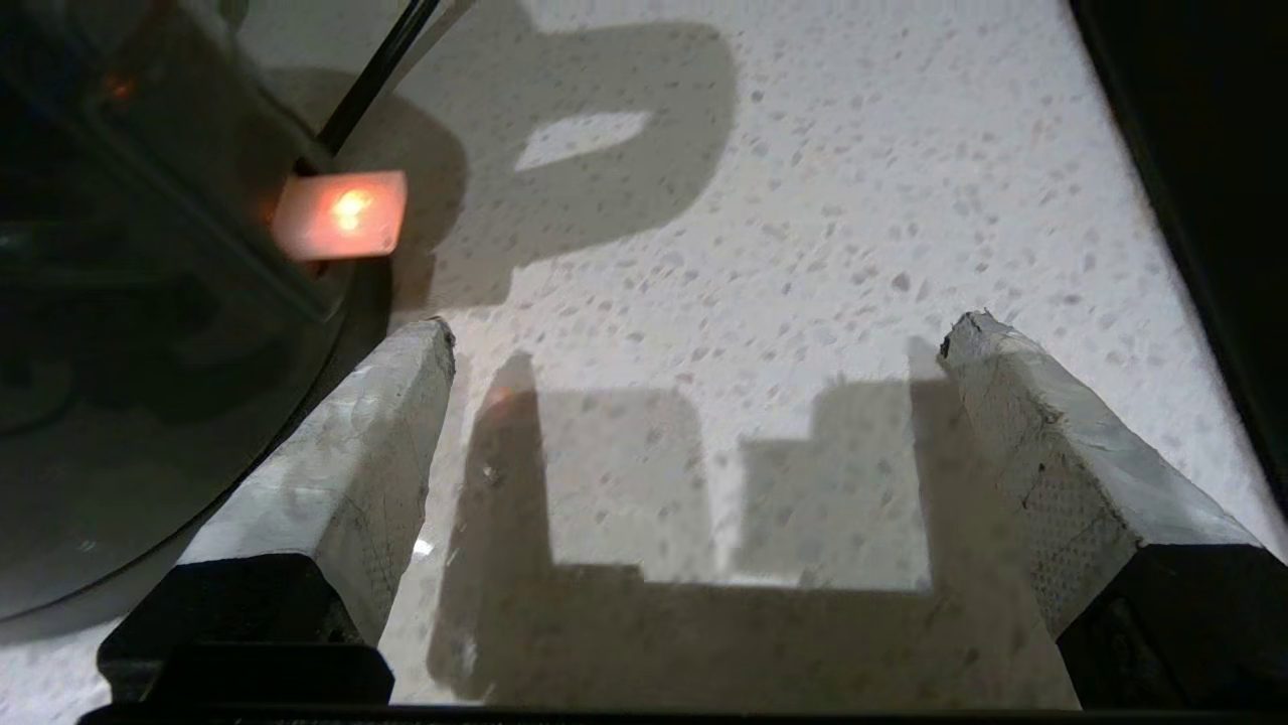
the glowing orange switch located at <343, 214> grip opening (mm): 16
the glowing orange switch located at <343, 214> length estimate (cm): 2.5
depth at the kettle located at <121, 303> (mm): 102
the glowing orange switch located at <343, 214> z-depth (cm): 12.6
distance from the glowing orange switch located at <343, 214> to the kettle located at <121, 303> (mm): 39
